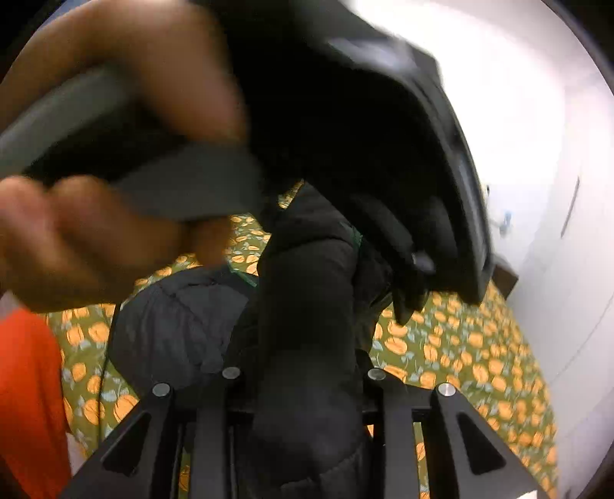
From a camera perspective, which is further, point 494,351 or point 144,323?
point 494,351

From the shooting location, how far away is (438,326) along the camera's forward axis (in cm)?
48.4

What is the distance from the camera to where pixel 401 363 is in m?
0.378

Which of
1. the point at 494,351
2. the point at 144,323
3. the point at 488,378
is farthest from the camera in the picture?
the point at 494,351

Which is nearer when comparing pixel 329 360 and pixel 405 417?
pixel 405 417

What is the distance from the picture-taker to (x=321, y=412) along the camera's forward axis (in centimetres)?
7.2

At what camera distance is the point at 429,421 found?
6.5 centimetres

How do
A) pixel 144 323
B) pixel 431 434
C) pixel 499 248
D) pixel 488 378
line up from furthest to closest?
pixel 499 248 → pixel 488 378 → pixel 144 323 → pixel 431 434

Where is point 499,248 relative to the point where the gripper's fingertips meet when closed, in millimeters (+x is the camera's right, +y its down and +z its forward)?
(1593, -183, 1299)

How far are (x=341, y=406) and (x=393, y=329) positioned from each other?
42.5 cm

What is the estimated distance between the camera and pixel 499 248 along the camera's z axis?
142.8cm

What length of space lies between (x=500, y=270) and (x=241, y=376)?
5.784ft

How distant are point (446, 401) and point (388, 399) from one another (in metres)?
0.023

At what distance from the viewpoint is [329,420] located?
7.0 centimetres

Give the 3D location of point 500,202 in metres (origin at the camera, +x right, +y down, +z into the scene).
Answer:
(1.522, -0.496, 1.294)

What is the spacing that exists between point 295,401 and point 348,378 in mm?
22

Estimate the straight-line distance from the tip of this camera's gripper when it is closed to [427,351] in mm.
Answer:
404

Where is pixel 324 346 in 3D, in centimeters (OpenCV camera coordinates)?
(0.9, 3.2, 9.2)

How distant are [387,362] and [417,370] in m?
0.065

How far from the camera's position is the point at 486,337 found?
46.5 centimetres

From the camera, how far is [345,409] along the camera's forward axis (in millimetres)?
73

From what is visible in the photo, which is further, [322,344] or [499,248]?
[499,248]

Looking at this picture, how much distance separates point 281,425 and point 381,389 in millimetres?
39

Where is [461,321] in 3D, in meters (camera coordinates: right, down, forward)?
(0.424, 0.145, 0.518)

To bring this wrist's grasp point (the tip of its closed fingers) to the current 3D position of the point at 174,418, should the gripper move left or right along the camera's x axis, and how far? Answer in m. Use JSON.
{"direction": "left", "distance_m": 0.047}

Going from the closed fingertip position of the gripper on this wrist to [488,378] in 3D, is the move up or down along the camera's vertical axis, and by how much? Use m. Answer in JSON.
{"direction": "down", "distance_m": 0.207}

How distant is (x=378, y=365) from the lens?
14.41 inches
